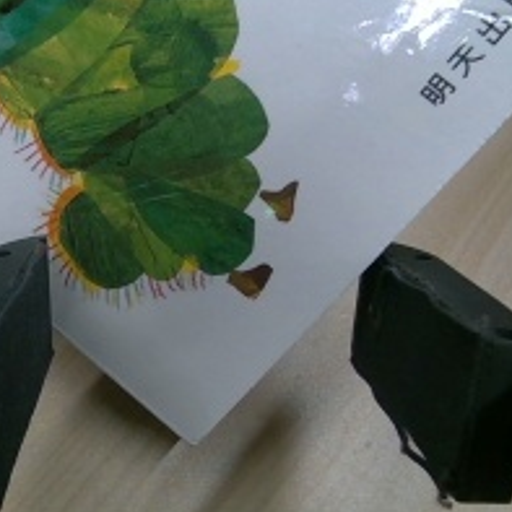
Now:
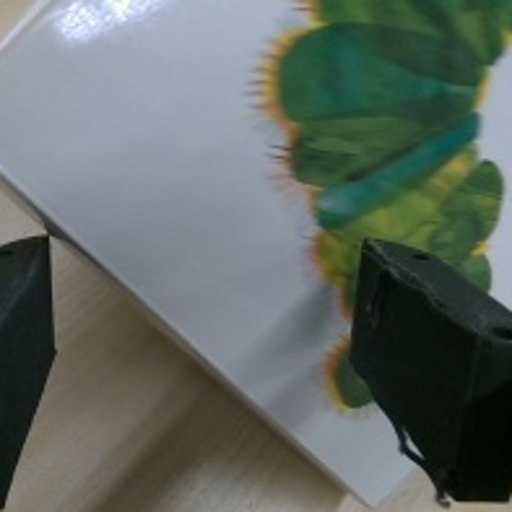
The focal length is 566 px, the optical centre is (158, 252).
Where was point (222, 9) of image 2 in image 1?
out of view
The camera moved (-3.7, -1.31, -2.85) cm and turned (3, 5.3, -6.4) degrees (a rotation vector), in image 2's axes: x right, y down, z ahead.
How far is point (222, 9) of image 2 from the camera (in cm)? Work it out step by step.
Same point in image 1: out of view, so can't triangulate
Depth by eye ≈ 9.5 cm
